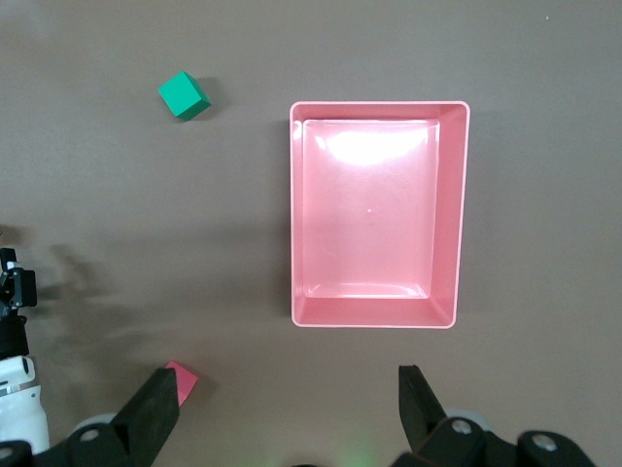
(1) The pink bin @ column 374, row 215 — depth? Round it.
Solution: The pink bin @ column 374, row 215 appears at a camera distance of 0.63 metres.
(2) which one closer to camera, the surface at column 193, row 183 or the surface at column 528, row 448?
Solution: Comparing how far the surface at column 193, row 183 and the surface at column 528, row 448 are from the camera, the nearer is the surface at column 528, row 448.
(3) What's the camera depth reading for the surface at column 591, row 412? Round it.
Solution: In camera coordinates, the surface at column 591, row 412 has a depth of 0.68 metres.
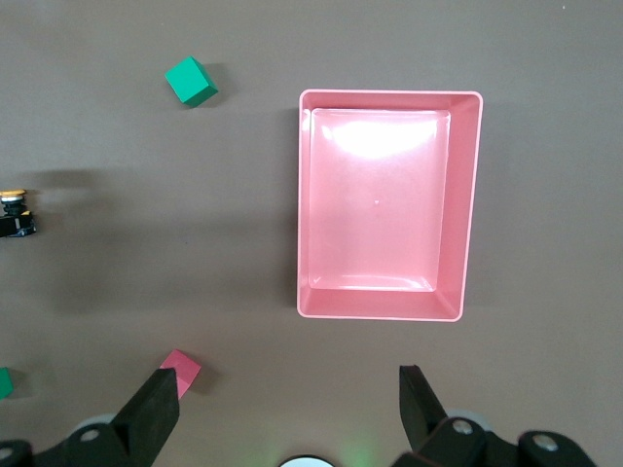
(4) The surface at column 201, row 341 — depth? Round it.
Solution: The surface at column 201, row 341 appears at a camera distance of 0.70 metres.
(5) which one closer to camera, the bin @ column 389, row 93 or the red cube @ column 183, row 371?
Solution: Comparing how far the bin @ column 389, row 93 and the red cube @ column 183, row 371 are from the camera, the nearer is the bin.
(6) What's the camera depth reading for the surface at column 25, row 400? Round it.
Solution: In camera coordinates, the surface at column 25, row 400 has a depth of 0.74 metres.
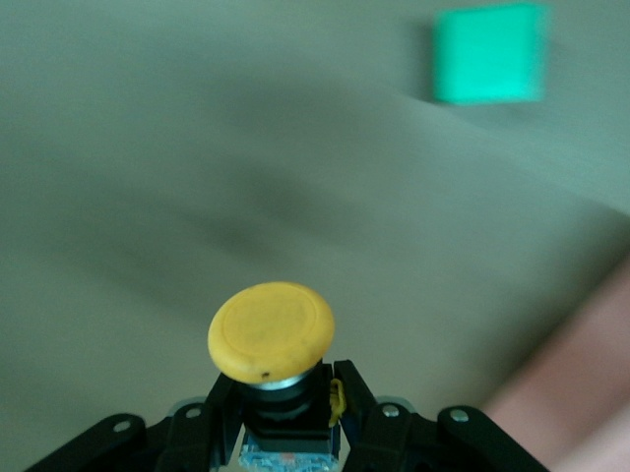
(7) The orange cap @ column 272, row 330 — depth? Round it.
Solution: The orange cap @ column 272, row 330 appears at a camera distance of 0.13 metres.
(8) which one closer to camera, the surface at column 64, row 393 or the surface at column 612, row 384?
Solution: Comparing how far the surface at column 64, row 393 and the surface at column 612, row 384 are from the camera, the nearer is the surface at column 612, row 384.
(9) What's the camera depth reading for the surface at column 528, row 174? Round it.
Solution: In camera coordinates, the surface at column 528, row 174 has a depth of 0.27 metres.
